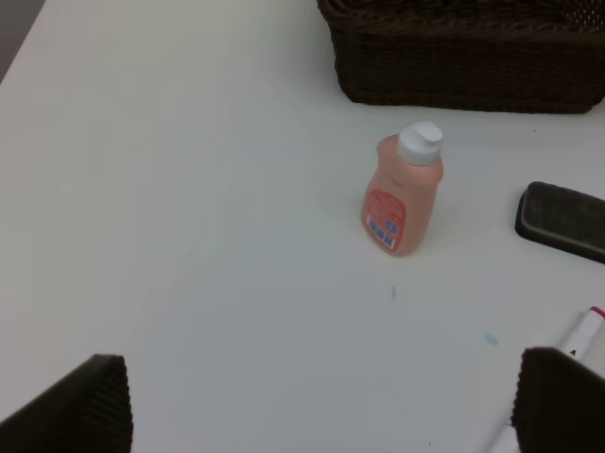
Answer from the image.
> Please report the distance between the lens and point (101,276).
Approx. 39.9 centimeters
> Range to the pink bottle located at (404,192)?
Approx. 36.3 centimeters
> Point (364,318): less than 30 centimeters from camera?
No
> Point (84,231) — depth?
Approx. 41.9 centimeters
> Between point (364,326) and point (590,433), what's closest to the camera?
Point (590,433)
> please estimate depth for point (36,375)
Approx. 35.5 centimeters
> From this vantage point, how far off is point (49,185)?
Approx. 44.0 centimeters
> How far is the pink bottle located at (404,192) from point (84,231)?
Approx. 23.1 centimeters
